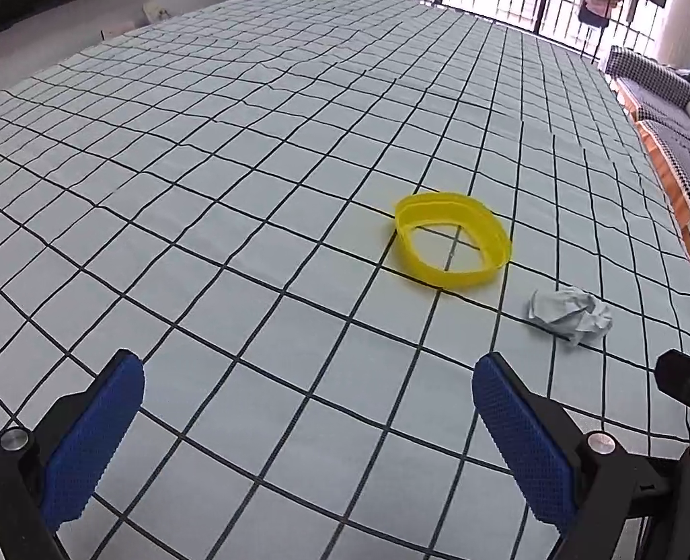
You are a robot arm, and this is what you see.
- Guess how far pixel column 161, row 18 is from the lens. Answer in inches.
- 52.9 inches.
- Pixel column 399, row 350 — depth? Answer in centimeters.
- 20.6 centimeters.
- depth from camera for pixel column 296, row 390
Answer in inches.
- 7.3 inches.
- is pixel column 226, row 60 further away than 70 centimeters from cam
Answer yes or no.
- No.
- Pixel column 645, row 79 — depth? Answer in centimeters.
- 187.4 centimeters.
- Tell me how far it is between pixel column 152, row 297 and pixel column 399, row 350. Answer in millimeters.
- 134 millimeters.
